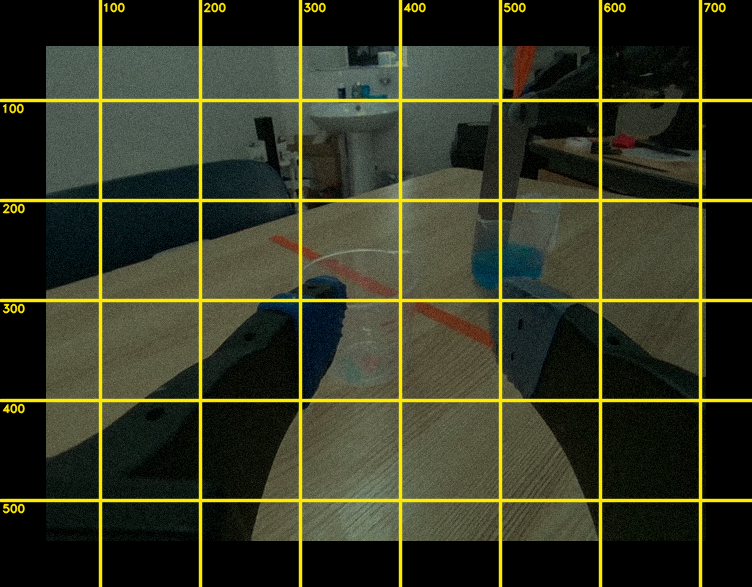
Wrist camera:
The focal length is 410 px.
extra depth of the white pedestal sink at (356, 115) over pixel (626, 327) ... 76.5 in.
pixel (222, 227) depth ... 30.3 in.
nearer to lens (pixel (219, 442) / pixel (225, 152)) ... Pixel (219, 442).
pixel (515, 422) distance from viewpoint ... 11.3 in.
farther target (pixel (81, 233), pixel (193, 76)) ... Pixel (193, 76).
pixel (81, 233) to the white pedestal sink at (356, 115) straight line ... 78.3 in.
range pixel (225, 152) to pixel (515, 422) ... 92.2 in.
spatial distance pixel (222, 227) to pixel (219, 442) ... 29.8 in.
